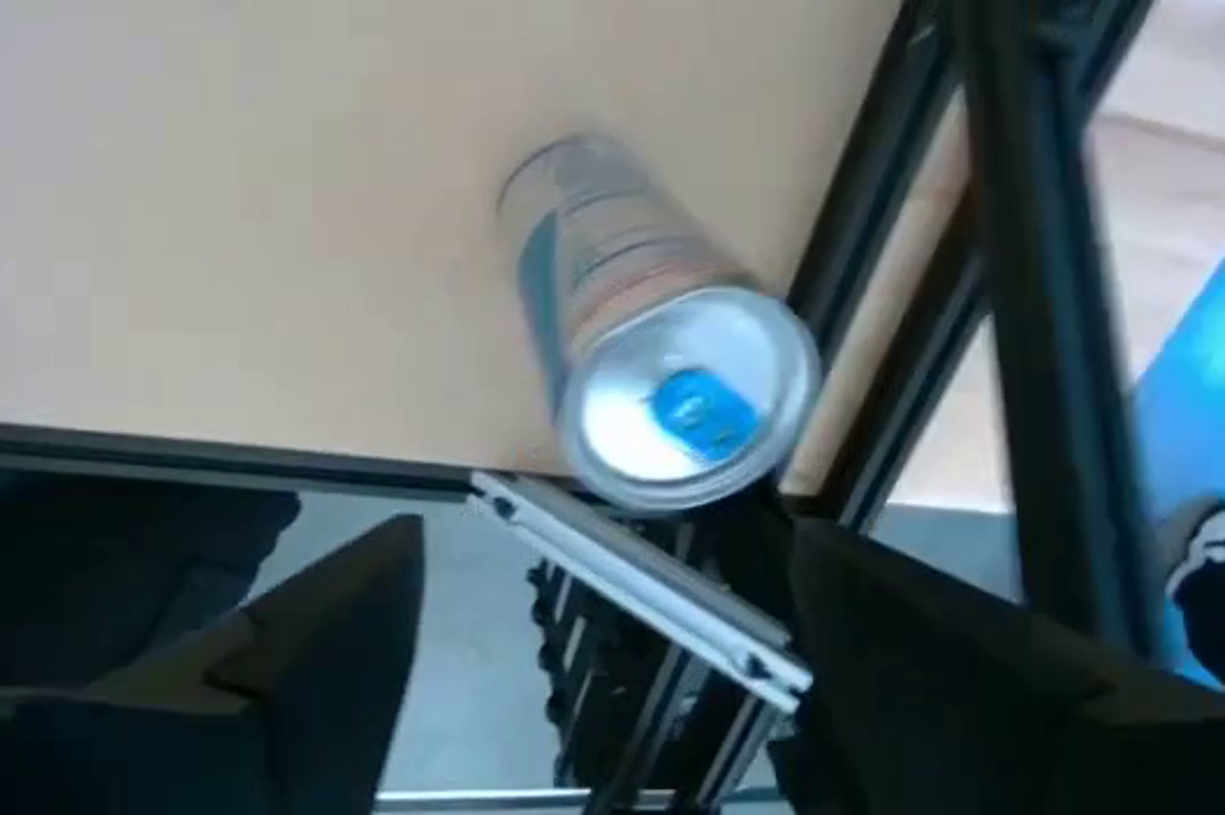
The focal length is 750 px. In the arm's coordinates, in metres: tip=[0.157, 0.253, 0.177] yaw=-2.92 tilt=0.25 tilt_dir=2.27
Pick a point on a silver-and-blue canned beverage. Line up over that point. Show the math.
Silver-and-blue canned beverage: pixel (677, 350)
Where the gripper would land: (573, 388)
Offset right in the picture ≈ 0.020 m
Offset up in the picture ≈ 0.007 m
Picture right, in the arm's axes = (cos(yaw), sin(yaw)) = (cos(-2.92), sin(-2.92)) = (-0.976, -0.220)
Picture up, in the arm's axes = (-sin(yaw), cos(yaw)) = (0.220, -0.976)
Move = offset right * picture right + offset up * picture up = 0.020 * (-0.976, -0.220) + 0.007 * (0.220, -0.976) = (-0.018, -0.011) m
New position = tip + move = (0.157, 0.253) + (-0.018, -0.011) = (0.139, 0.242) m
Distance to move = sqrt((-0.018)^2 + (-0.011)^2) = 0.021 m
Lined up to begin with (within 0.02 m)? 0.021 >= 0.02, so no
